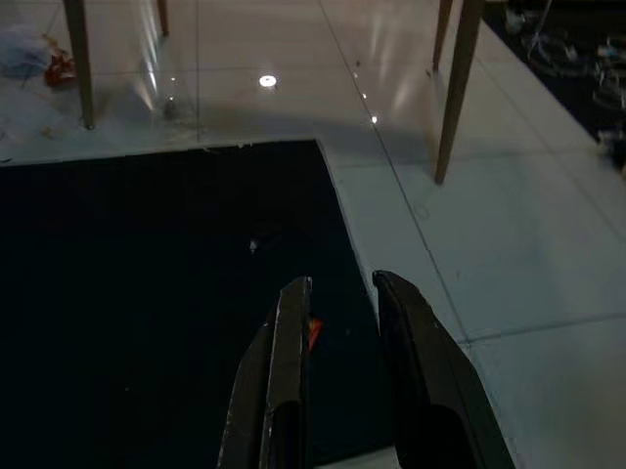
Tell me the distance from the viewpoint to the spot at pixel (452, 277). (in mm)
939 mm

From where the camera is, is the spot at pixel (287, 344) the more distant one compared to the spot at pixel (470, 21)? (Y/N)
N

Determine whether the spot at pixel (530, 387) is positioned farther from the camera than the spot at pixel (206, 135). (Y/N)
N

Could you estimate how far the spot at pixel (21, 110) is from the camera? (in mm)
1179 mm

From this vantage point, how far off is the spot at pixel (586, 153)? (in mm)
1261 mm

